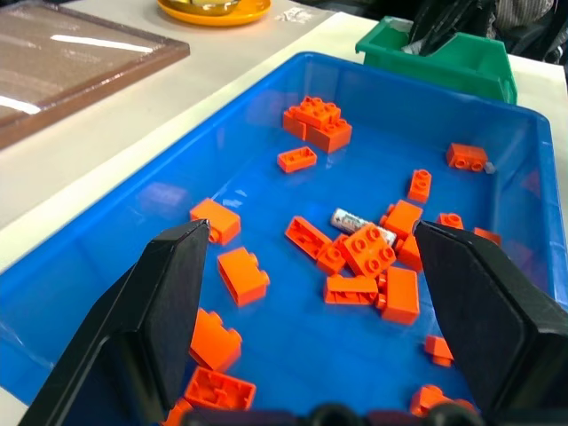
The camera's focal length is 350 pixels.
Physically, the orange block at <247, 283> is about 33 mm in length.
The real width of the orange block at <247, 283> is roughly 21 mm.
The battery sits 254 mm from the camera.
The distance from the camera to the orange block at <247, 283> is 207 mm.
